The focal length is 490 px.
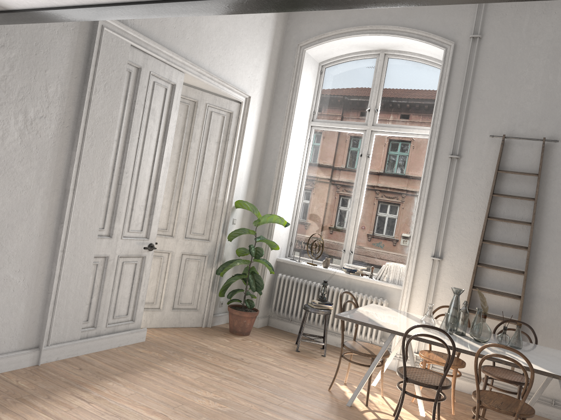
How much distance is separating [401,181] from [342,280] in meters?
1.48

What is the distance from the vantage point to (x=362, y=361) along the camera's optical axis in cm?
573

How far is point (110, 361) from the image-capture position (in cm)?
431

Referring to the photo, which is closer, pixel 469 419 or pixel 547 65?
pixel 469 419

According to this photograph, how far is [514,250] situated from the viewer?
511 cm

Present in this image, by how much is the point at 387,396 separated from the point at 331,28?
448cm

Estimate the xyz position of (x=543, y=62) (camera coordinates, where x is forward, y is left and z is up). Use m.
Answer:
(5.11, -2.77, 1.60)

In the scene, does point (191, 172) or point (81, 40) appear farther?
point (191, 172)

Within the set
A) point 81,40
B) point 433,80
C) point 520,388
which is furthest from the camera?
point 433,80

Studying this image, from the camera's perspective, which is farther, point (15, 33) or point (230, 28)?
point (230, 28)

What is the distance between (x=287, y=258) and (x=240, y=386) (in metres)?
2.69

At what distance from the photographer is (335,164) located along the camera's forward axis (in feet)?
21.8

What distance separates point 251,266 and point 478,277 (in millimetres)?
2851

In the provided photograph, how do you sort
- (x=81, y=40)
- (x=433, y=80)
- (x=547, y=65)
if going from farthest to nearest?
(x=433, y=80) → (x=547, y=65) → (x=81, y=40)

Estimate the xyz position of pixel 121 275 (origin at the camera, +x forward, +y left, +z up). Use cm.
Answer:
(470, 154, -59)

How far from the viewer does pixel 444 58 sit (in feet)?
18.3

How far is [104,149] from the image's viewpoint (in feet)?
14.0

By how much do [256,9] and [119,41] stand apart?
2487 millimetres

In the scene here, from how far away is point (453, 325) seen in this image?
436 centimetres

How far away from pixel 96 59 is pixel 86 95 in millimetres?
336

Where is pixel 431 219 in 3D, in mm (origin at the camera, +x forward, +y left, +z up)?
(5520, -1715, -55)

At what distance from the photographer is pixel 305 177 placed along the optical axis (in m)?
6.84

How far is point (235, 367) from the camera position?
473cm
